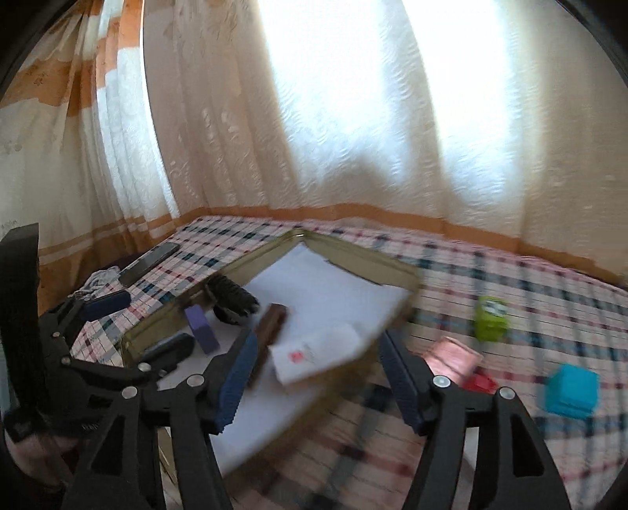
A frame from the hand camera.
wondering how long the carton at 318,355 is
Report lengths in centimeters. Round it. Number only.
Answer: 8
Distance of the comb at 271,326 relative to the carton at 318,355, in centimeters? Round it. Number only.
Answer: 6
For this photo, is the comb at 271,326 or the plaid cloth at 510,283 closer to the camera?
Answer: comb
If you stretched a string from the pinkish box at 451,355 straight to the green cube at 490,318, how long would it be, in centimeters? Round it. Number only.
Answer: 6
